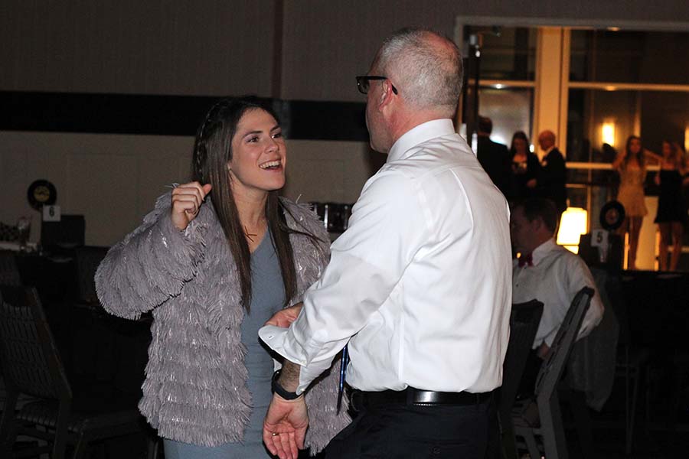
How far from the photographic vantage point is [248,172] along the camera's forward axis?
2498 mm

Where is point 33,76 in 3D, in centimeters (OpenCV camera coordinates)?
(-311, -153, 962)

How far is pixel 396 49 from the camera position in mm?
2078

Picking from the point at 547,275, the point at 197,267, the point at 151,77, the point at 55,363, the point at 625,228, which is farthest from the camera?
the point at 625,228

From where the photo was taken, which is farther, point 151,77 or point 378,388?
point 151,77

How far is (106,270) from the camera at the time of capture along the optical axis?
2447 millimetres

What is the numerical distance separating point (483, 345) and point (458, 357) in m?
0.07

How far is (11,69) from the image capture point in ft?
31.7

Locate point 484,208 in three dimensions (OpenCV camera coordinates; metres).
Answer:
(0.29, -0.04, 2.02)

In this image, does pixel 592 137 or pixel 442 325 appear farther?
pixel 592 137

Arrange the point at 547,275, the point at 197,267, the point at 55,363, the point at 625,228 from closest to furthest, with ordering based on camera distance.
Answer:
the point at 197,267
the point at 55,363
the point at 547,275
the point at 625,228

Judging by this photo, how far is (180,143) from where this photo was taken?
374 inches

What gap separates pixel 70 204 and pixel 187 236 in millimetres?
7610

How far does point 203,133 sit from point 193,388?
681 millimetres

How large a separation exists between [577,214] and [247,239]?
7.88m

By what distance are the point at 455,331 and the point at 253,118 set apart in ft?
2.91

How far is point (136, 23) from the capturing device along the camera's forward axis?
30.9ft

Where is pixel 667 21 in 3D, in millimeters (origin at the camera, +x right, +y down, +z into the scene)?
(3048, -1959, 9078)

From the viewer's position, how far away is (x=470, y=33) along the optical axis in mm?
9258

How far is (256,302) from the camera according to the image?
2.46 metres

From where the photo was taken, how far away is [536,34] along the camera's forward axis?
14.0m

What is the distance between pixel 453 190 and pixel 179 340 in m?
0.82

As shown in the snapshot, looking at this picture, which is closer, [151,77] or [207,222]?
[207,222]
